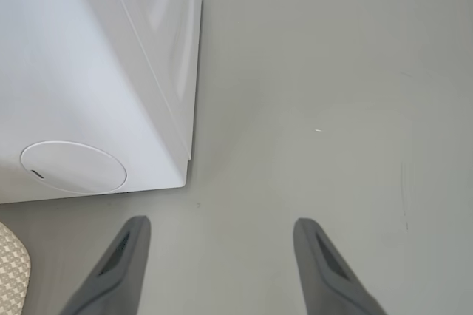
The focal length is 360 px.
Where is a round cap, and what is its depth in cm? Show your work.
Pixel: (73, 166)
Endpoints: (21, 157), (125, 178)
Size in pixels = sqrt((125 - 21)**2 + (178 - 157)**2) = 106 px
Physical size ~ 11.0 cm
Depth = focal length * physical size / size in pixels = 360 * 11.0 / 106 = 37.4 cm
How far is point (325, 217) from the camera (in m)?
0.38
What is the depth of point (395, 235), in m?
0.35
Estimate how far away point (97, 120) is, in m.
0.32
